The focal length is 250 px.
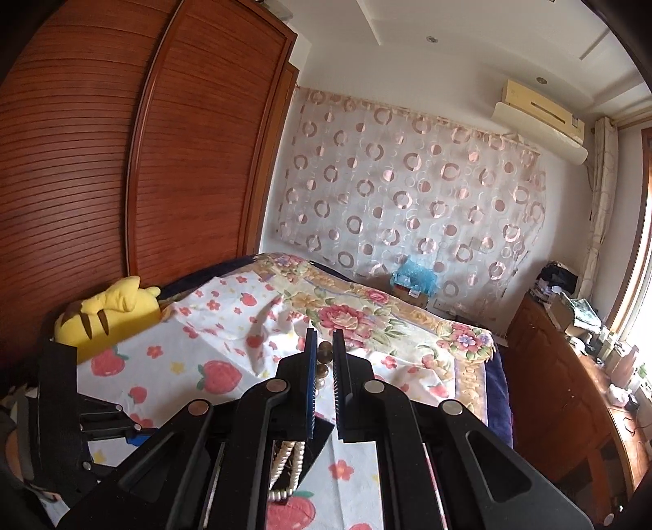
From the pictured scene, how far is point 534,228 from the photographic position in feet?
4.752

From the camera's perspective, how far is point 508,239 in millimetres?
1562

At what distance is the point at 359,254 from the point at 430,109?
54.95 inches

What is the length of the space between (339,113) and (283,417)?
89.17 inches

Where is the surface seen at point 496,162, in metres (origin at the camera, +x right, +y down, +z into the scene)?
(1.315, -0.860, 1.456)

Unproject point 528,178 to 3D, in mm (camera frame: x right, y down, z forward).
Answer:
(1586, -751, 1361)

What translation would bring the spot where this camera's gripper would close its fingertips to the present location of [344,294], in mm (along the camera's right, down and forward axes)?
(108, 69, 1236)

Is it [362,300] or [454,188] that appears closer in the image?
[362,300]

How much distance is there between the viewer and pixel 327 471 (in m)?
0.271

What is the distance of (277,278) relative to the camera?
1.292m

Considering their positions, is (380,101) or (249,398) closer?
(249,398)

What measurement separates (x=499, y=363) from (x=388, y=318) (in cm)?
65.8

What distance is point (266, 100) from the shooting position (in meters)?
1.052

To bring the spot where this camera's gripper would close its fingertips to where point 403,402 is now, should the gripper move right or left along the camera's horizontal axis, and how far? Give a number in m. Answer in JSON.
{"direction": "right", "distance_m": 0.023}

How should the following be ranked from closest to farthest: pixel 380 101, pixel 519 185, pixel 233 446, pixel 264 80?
pixel 233 446, pixel 264 80, pixel 519 185, pixel 380 101

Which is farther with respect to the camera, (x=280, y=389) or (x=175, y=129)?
(x=175, y=129)

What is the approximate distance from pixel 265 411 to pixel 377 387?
0.037 meters

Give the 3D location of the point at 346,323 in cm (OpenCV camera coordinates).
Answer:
(9.9, 22.3, 113.4)

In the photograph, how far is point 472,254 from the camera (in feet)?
5.723

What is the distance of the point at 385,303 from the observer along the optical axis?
4.418 feet

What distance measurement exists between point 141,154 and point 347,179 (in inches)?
64.28

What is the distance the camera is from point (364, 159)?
1877 millimetres

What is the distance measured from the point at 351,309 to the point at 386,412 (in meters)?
1.203

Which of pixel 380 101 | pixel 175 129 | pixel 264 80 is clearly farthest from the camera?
pixel 380 101

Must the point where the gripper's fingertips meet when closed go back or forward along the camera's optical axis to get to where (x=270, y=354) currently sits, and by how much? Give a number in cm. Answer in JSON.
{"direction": "forward", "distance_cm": 64.1}

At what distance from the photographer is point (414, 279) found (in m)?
1.940

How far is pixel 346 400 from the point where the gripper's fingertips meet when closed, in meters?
0.055
